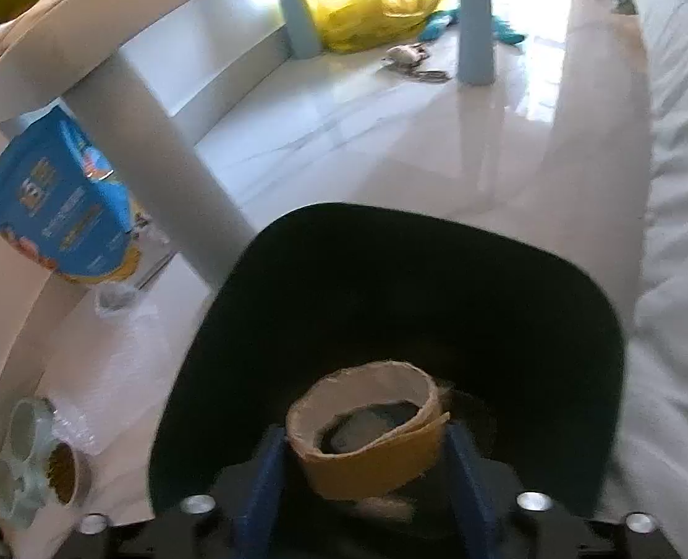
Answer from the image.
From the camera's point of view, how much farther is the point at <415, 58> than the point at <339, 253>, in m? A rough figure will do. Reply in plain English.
Close to 0.49 metres.
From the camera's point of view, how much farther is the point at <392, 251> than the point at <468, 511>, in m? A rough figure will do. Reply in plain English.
Close to 0.16 metres.
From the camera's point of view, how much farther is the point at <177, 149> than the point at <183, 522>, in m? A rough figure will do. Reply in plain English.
Close to 0.16 metres.
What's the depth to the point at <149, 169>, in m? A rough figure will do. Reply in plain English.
About 0.21 metres from the camera.
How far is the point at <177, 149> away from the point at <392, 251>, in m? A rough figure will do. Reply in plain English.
Around 0.15 metres.
